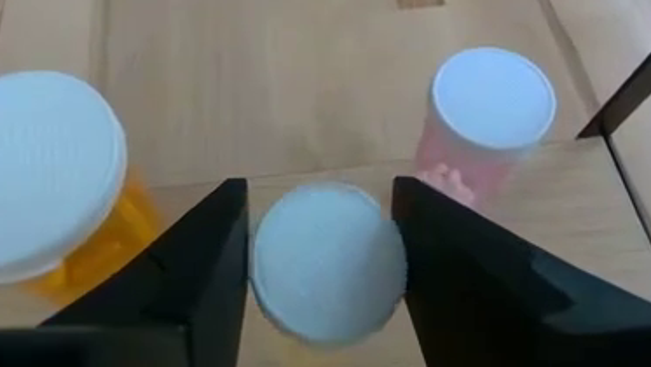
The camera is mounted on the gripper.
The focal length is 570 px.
Using column numbers that increase to the right, is the column of the broad white cap at [14, 175] the bigger number compared with the small white-capped bottle at [327, 261]?

no

With the origin at the pinkish bottle at [486, 114] and x increasing to the right in the image, is the broad white cap at [14, 175]'s x coordinate negative or positive?

negative

Which direction would be a mistaken instruction for sliding from the pinkish bottle at [486, 114] over to the small white-capped bottle at [327, 261] in this image, right or left?

right

If the picture were mirrored top-to-bottom, would the small white-capped bottle at [327, 261] then sit nearer the top edge than the broad white cap at [14, 175]?

yes

